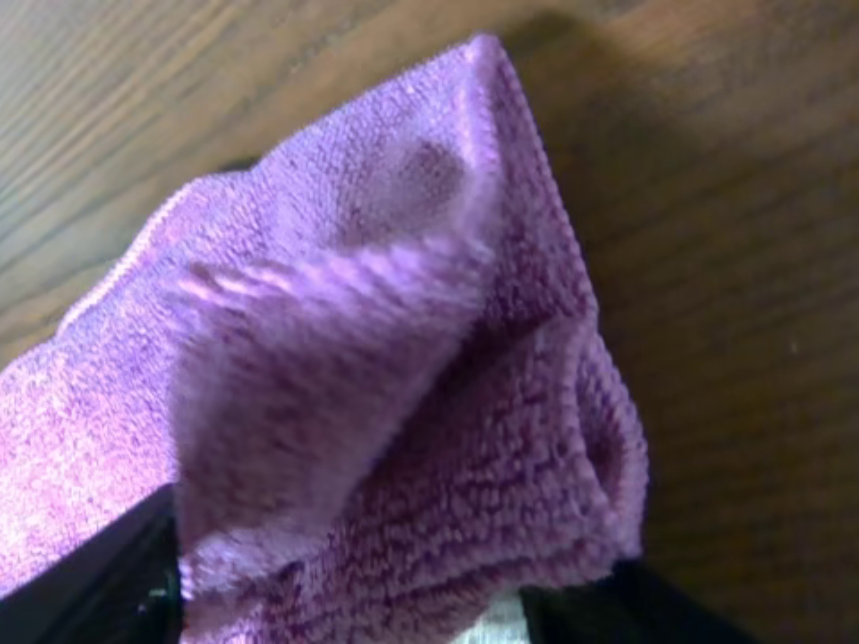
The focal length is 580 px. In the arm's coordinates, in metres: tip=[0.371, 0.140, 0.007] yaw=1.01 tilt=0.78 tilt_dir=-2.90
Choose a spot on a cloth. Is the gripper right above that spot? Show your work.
Cloth: pixel (328, 358)
Spot straight below the gripper: (355, 532)
Error right in the picture ≈ 0.000 m
Error up in the picture ≈ 0.028 m
Picture right, in the arm's axes = (cos(yaw), sin(yaw)) = (cos(1.01), sin(1.01)) = (0.532, 0.847)
Picture up, in the arm's axes = (-sin(yaw), cos(yaw)) = (-0.847, 0.532)
Move = error right × picture right + error up × picture up = 0.000 × (0.532, 0.847) + 0.028 × (-0.847, 0.532) = (-0.024, 0.015) m
New position = tip + move = (0.371, 0.140) + (-0.024, 0.015) = (0.347, 0.155) m
Distance to move = √((-0.024)² + 0.015²) = 0.028 m
Lined up (within 0.02 m)? 0.028 ≥ 0.02, so no
